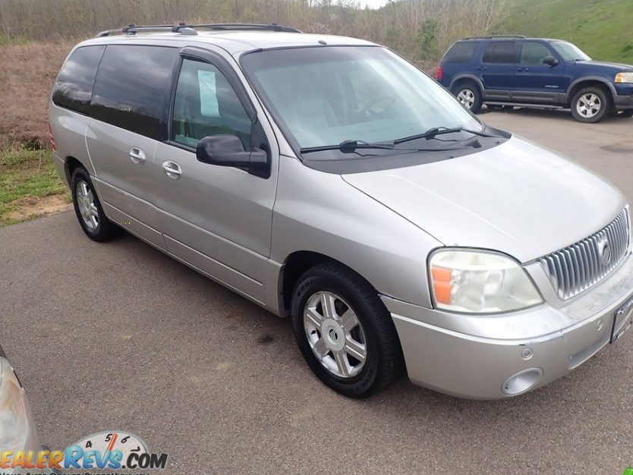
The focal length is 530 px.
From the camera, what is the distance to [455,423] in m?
2.74

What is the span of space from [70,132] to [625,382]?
16.1 ft

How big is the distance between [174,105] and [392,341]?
226 centimetres

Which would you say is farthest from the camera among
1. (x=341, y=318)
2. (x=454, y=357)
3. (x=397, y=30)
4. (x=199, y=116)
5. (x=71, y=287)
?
(x=397, y=30)

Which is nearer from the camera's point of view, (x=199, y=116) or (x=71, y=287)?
(x=199, y=116)

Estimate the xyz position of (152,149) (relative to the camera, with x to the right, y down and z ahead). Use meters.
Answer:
(-1.18, -0.64, 3.88)

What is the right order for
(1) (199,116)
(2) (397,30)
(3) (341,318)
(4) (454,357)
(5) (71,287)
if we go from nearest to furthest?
(4) (454,357) < (3) (341,318) < (1) (199,116) < (5) (71,287) < (2) (397,30)

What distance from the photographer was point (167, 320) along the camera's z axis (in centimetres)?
385

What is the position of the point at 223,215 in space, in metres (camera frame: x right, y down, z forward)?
(-0.58, -0.14, 3.37)

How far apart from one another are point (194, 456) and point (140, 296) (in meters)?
1.92

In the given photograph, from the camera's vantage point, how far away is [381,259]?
2.48 metres

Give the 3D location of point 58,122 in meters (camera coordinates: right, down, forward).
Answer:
(-2.55, -1.14, 5.36)

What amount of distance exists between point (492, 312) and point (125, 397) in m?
2.06

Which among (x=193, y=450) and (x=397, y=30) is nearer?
(x=193, y=450)

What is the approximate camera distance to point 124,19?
19832 mm

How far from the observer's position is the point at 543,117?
1288 cm

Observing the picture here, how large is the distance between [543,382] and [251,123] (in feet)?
6.82

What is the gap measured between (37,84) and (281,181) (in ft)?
42.6

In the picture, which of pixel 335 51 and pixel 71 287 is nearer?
pixel 335 51

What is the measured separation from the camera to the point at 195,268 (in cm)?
388

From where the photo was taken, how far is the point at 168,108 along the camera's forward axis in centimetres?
376

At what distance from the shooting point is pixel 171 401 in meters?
2.99

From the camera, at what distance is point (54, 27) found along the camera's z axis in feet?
64.7
